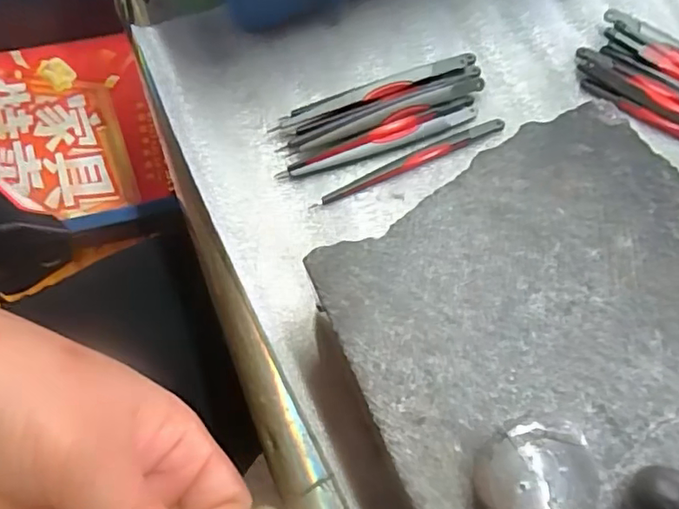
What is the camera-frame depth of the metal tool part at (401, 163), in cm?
27.9
